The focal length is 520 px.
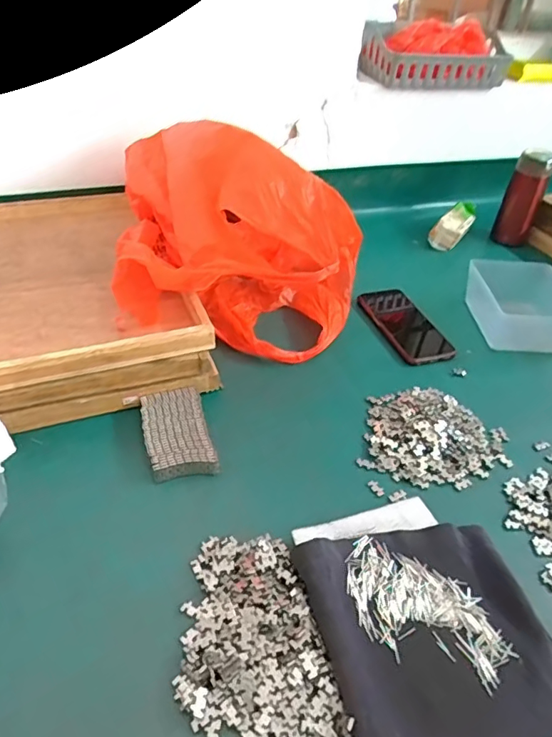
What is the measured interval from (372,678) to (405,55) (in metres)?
0.89

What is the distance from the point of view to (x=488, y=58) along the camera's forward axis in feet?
3.02

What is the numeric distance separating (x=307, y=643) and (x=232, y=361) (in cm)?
34.7

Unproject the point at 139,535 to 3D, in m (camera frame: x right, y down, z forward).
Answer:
(-0.123, 0.150, 0.472)

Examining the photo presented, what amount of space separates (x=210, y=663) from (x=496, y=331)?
0.57 m

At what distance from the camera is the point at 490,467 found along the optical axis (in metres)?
0.56

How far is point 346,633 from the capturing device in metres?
0.40

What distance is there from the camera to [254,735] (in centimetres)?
35.4

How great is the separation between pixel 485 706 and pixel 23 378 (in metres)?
0.48

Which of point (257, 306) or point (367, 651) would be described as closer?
point (367, 651)

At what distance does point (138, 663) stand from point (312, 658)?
0.13 m

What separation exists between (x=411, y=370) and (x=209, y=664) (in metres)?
0.43

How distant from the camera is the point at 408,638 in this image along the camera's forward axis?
40.3 centimetres

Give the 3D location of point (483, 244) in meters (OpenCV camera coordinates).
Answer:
(0.389, -0.232, 0.980)

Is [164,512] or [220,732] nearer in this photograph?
[220,732]

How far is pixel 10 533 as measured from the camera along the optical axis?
1.497 ft

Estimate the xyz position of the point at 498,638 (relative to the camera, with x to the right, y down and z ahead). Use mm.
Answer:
(173, 210, 408)

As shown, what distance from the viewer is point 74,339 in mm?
564

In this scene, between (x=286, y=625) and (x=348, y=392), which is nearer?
(x=286, y=625)

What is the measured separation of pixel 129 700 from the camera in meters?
0.37

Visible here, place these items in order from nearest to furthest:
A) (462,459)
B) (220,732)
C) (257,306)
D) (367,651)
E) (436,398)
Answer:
(220,732) < (367,651) < (462,459) < (436,398) < (257,306)

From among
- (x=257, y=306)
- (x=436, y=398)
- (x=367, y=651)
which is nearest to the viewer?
(x=367, y=651)

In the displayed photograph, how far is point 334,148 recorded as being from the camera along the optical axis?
3.049ft
